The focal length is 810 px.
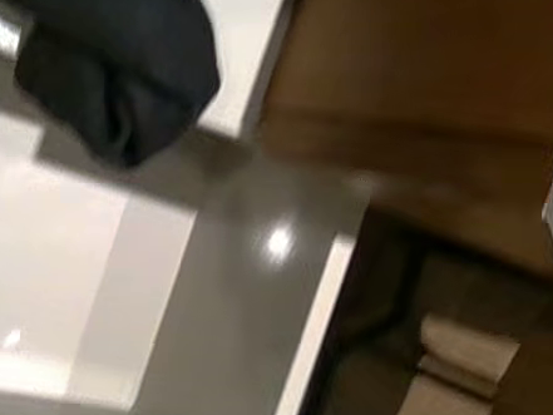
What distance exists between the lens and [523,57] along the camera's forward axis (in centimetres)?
24.7

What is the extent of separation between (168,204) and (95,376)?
5.15 inches

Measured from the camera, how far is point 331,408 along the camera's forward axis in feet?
4.06

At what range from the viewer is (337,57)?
0.31m

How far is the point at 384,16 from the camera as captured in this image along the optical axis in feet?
0.98

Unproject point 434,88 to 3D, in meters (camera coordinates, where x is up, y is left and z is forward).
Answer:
(0.038, -0.050, 0.271)

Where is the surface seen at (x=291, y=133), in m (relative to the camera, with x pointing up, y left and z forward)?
(0.029, -0.005, 0.326)

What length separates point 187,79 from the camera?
285mm

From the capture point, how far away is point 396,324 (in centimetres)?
130.2

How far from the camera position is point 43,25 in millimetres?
279

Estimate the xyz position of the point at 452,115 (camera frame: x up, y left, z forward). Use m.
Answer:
(0.028, -0.054, 0.262)

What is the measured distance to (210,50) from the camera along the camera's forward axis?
29.4cm

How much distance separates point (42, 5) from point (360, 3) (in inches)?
4.65

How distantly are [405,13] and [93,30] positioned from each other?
0.355 feet

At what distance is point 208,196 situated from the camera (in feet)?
1.92

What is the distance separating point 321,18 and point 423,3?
54mm
